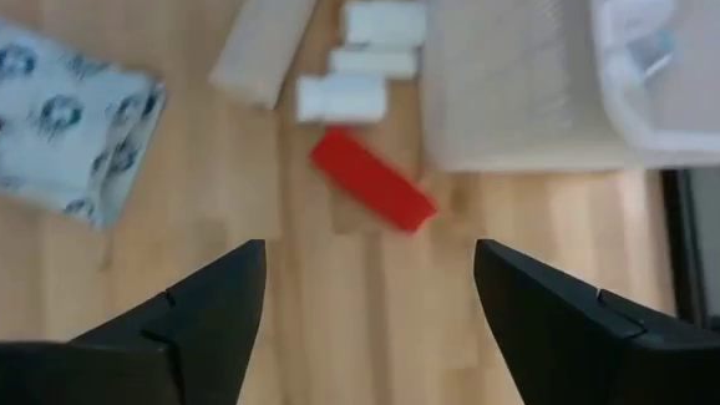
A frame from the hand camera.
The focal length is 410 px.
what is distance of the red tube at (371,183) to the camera 332 mm
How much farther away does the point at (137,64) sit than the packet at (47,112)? 56 mm
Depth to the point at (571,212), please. 409 mm
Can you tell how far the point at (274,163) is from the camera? 335 mm
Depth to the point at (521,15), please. 227 mm
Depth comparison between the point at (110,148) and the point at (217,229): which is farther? the point at (217,229)
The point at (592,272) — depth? 412 mm
